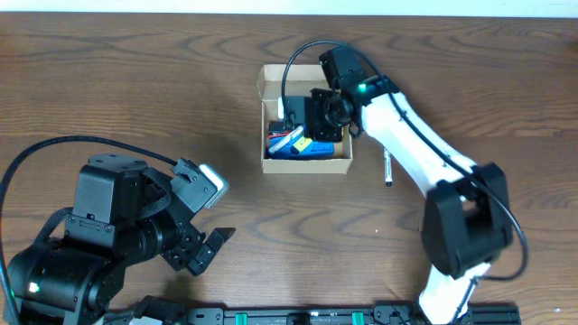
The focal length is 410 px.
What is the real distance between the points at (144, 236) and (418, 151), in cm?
34.4
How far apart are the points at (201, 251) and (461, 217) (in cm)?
31.6
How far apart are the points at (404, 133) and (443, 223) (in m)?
0.14
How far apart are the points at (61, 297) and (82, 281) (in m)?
0.02
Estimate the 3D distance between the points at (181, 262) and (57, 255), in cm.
17.1
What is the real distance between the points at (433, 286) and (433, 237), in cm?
15.4
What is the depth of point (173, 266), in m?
0.52
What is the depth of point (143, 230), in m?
0.46
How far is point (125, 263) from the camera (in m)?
0.41
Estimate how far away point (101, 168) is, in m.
0.39
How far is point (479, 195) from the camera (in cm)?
52.2
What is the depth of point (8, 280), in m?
0.37
